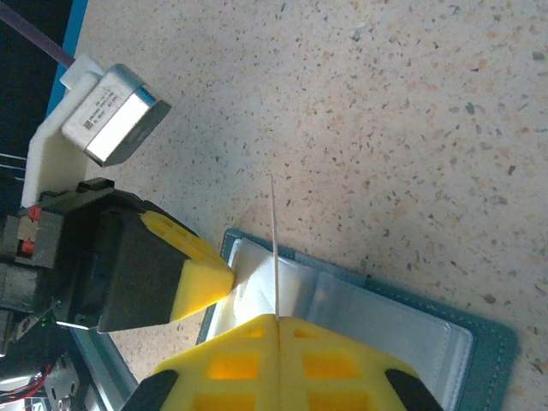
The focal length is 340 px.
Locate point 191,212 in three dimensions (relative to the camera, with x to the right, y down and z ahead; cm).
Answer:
(-6.2, 0.3, 24.6)

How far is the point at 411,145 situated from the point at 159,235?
0.126m

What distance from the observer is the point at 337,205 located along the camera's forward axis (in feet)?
0.551

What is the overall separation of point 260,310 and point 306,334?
10.5 centimetres

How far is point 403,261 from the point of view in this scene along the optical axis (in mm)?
144

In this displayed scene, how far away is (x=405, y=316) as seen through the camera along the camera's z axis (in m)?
0.137

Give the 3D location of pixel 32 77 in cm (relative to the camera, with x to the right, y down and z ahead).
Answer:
(-41.1, -22.3, 56.2)

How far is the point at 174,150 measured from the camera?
0.271 meters

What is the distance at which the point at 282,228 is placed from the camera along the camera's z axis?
7.45 inches

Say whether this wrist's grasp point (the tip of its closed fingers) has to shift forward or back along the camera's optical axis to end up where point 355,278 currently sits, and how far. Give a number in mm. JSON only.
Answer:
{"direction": "forward", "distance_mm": 63}

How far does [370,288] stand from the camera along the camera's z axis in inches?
5.92

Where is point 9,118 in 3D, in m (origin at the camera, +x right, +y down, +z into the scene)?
(-0.449, -0.153, 0.561)

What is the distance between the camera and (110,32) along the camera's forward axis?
393 millimetres

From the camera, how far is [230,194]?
22.0 cm

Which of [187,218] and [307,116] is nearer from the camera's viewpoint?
[307,116]

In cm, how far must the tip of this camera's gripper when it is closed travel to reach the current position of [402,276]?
7.3

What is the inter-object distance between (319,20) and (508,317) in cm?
17.1

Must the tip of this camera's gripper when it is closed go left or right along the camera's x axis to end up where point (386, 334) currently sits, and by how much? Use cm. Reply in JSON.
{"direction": "right", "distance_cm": 4.5}

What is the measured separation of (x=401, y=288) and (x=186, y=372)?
0.351 ft

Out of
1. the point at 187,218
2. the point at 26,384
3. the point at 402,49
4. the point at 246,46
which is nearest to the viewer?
the point at 402,49

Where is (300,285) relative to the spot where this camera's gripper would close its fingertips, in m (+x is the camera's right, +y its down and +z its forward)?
(0.012, 0.005, 0.079)

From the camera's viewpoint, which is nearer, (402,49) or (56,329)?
(402,49)

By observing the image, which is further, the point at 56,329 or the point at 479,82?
the point at 56,329

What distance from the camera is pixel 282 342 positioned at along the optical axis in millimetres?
74

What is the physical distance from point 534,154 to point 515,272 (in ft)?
0.140

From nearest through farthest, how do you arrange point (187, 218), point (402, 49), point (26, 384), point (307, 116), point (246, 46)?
point (402, 49) → point (307, 116) → point (246, 46) → point (187, 218) → point (26, 384)

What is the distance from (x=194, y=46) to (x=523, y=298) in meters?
0.270
